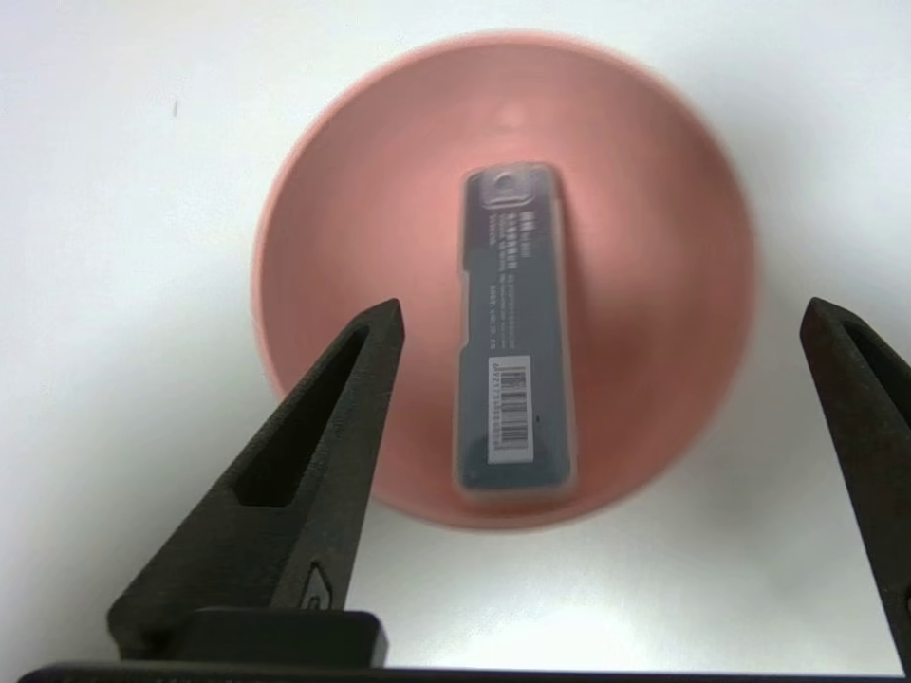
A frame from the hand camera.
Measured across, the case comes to 0.034 meters.
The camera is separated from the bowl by 0.238 meters.
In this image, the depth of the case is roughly 0.199 meters.
